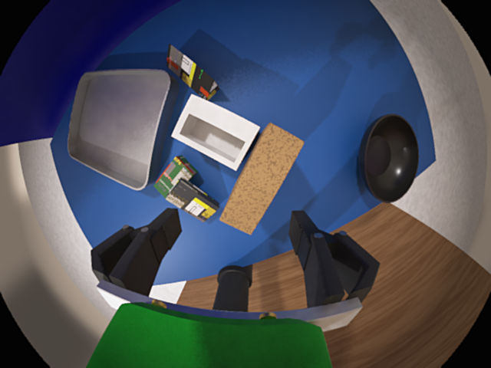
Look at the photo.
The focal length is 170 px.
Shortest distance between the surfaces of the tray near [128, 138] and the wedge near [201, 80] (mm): 8
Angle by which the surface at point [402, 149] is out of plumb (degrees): 42
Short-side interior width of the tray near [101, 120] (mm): 239
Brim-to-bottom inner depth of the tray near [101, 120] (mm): 36
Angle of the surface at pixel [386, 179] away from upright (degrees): 53
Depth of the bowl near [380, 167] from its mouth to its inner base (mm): 60
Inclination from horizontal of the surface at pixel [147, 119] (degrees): 0
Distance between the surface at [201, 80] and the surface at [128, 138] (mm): 213
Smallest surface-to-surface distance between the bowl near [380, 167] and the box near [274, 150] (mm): 142
